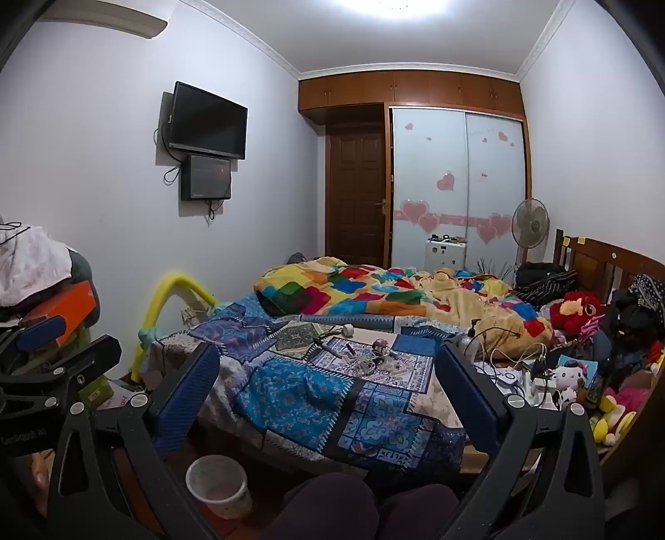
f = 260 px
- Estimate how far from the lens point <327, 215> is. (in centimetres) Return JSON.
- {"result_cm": 332}
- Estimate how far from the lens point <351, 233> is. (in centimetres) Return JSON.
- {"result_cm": 326}
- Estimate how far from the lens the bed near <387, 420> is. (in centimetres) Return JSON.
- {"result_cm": 49}
